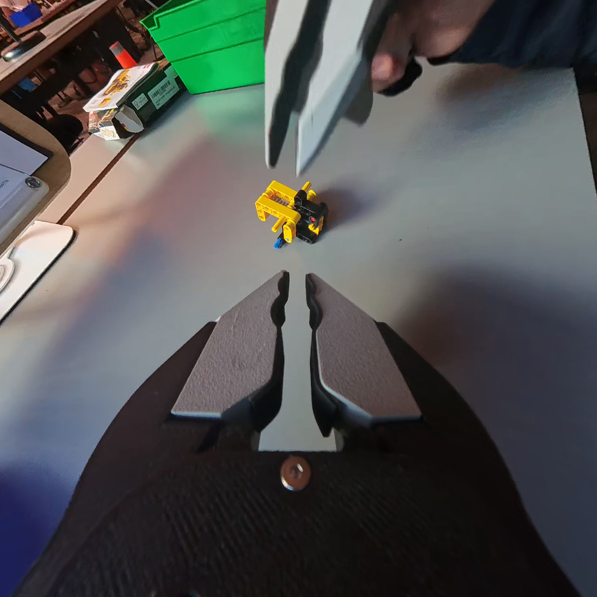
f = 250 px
Prompt: Which object lies further away from the lens, the spot at (561, 257) or the spot at (101, 429)?
Response: The spot at (101, 429).

Prompt: farther from camera: the spot at (486, 303) or the spot at (39, 267)?
Response: The spot at (39, 267).

Prompt: Between the spot at (357, 233) and the spot at (540, 383), which is at greater depth?
Response: The spot at (357, 233).

Prompt: How far back from the lens is the spot at (436, 231)?
Response: Roughly 189 millimetres.

